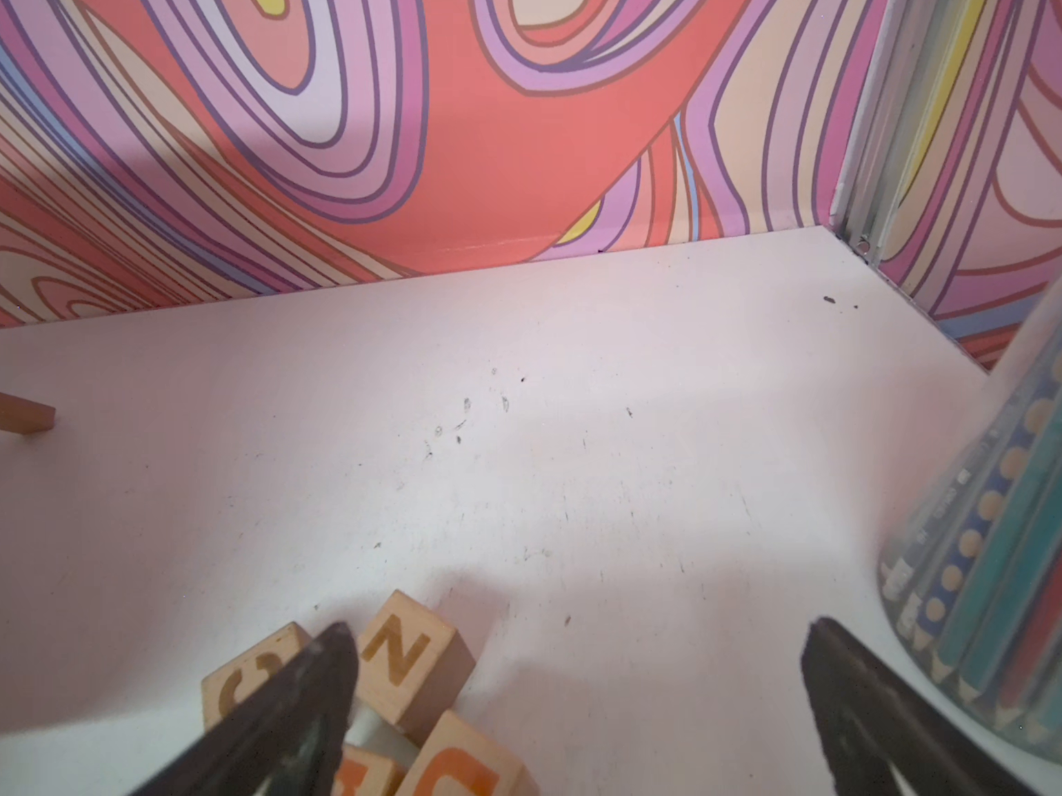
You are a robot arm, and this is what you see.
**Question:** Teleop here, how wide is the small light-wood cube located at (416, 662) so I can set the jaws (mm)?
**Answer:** 39 mm

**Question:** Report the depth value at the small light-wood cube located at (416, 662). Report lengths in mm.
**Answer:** 153 mm

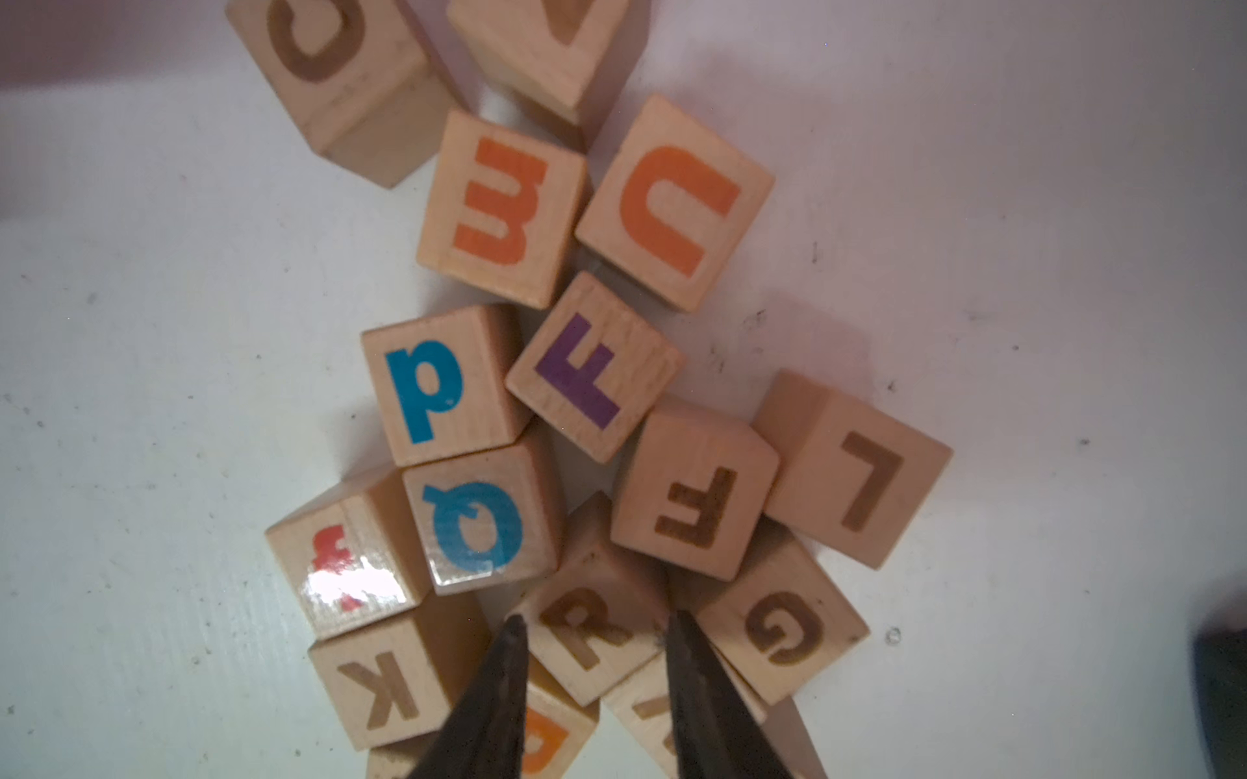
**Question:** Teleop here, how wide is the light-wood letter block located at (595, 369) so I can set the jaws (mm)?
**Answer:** 29 mm

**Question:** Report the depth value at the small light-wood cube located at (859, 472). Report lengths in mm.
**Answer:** 95 mm

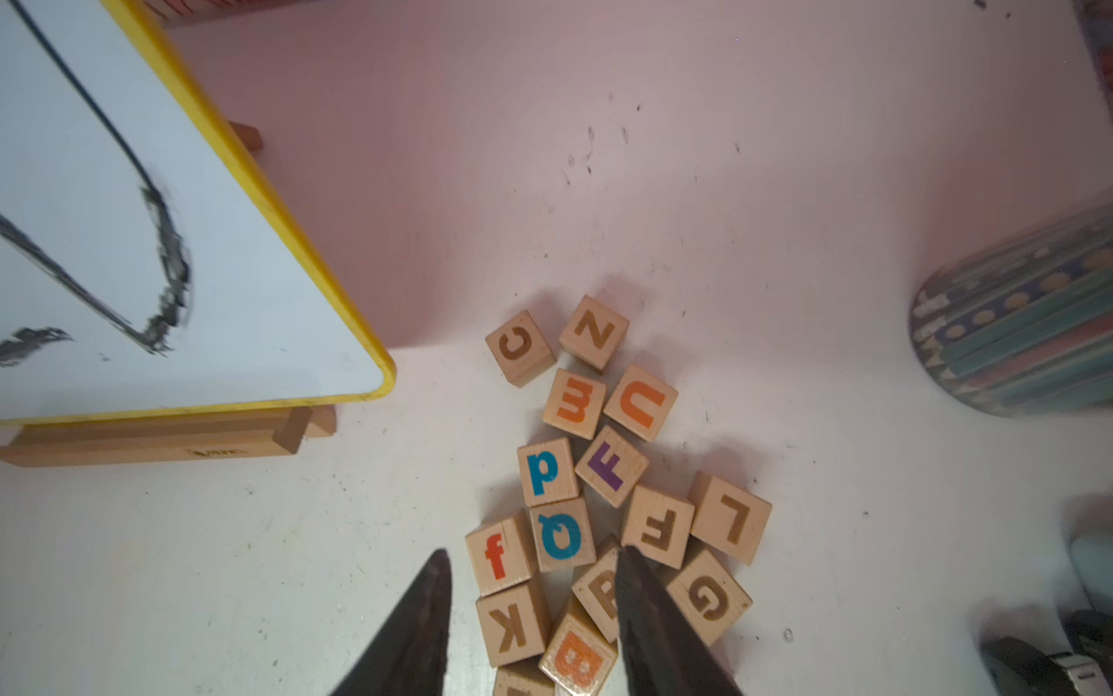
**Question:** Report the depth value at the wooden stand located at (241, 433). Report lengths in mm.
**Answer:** 209 mm

